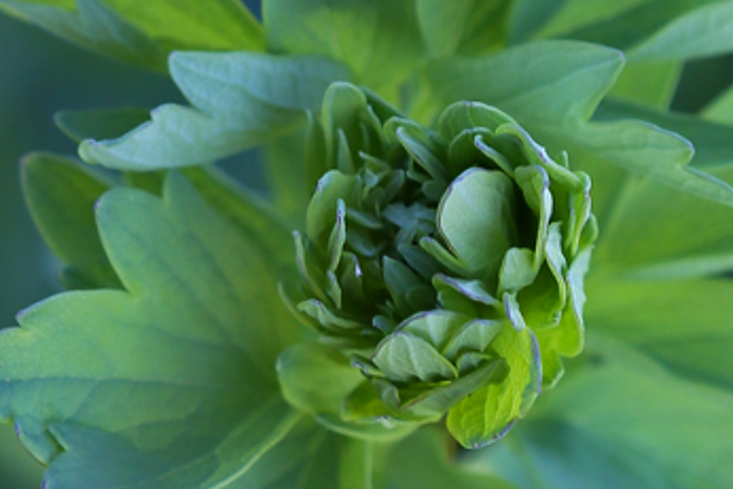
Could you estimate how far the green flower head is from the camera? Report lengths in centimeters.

18.8 centimeters.

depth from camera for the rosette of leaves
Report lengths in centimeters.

20.8 centimeters.

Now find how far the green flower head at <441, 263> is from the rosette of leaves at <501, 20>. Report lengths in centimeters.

2.7 centimeters.

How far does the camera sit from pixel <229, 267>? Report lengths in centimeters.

19.8 centimeters.

